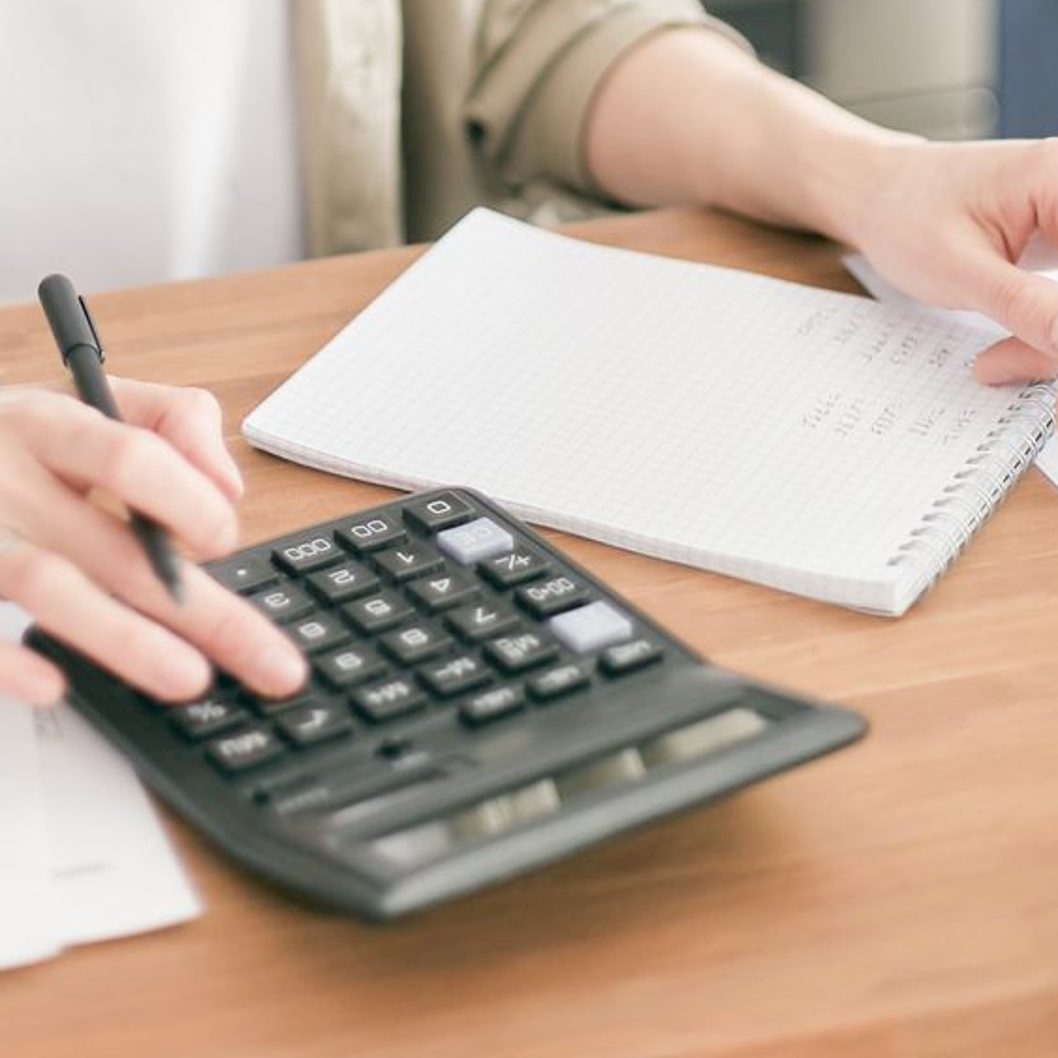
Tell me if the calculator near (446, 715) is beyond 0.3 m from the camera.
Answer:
yes
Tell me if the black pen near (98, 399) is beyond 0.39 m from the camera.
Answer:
yes
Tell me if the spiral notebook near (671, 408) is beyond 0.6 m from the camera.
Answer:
yes
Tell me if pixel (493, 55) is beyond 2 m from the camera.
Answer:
no
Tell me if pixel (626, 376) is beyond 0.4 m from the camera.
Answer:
yes
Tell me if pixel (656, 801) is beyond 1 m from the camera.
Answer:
no
